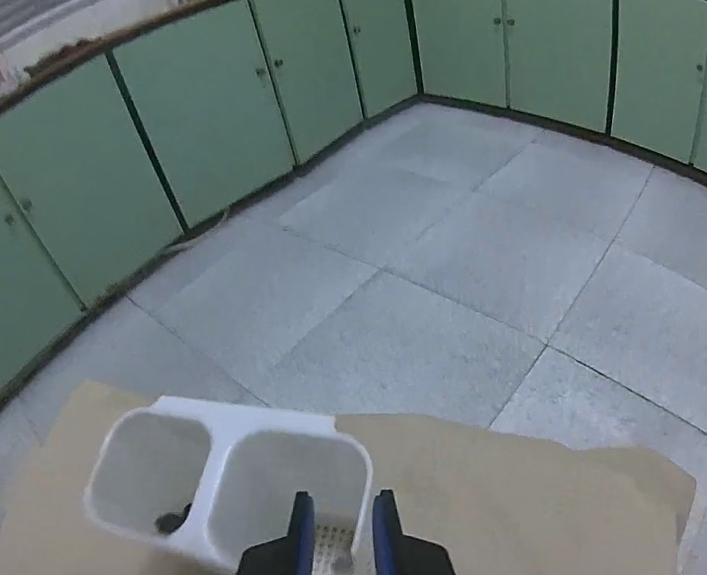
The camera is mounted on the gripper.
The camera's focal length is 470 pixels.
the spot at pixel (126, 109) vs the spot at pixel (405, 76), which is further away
spot at pixel (405, 76)
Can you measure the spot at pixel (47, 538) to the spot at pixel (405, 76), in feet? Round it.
7
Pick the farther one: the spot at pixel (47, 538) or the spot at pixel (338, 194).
spot at pixel (338, 194)
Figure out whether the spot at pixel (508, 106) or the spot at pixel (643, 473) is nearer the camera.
spot at pixel (643, 473)
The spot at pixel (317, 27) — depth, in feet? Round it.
5
